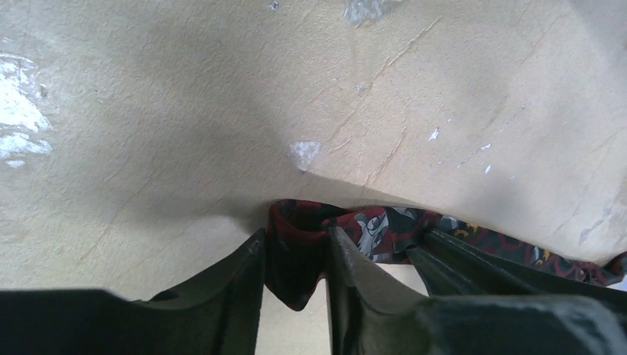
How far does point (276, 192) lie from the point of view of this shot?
6.3 in
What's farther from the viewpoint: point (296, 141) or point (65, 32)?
Point (296, 141)
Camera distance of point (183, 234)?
5.8 in
